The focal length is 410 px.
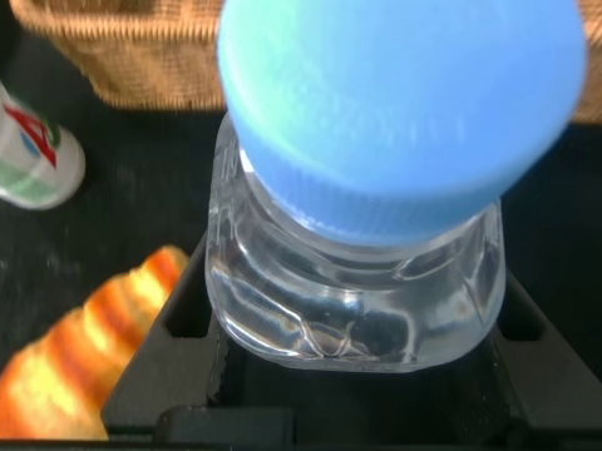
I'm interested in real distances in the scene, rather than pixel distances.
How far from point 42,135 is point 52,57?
0.096 meters

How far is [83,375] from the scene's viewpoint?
173 millimetres

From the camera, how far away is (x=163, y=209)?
233 millimetres

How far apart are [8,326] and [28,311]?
0.044 ft

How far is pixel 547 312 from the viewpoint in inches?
7.54

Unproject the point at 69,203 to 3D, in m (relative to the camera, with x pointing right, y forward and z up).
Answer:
(-0.137, 0.242, 0.013)

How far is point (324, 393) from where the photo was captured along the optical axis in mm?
195

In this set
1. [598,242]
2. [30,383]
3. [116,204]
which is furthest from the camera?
[116,204]

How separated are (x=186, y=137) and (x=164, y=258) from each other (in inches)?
3.13

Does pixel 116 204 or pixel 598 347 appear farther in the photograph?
pixel 116 204

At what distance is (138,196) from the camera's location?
238 millimetres

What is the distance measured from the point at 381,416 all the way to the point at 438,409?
2.6cm

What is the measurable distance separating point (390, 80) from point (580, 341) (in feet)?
0.631

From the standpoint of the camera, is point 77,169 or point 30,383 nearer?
point 30,383

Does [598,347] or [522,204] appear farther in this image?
[522,204]

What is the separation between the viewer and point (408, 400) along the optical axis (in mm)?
189

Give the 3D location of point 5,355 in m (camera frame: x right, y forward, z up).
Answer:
(-0.161, 0.222, -0.071)

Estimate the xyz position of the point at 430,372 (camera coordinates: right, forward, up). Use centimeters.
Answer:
(6.2, 19.1, -7.0)

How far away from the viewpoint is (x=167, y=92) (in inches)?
9.27

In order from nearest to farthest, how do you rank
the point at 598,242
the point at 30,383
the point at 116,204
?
the point at 30,383 < the point at 598,242 < the point at 116,204

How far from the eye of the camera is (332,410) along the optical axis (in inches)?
7.58

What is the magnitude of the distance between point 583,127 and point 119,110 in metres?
0.269

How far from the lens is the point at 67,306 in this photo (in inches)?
8.86
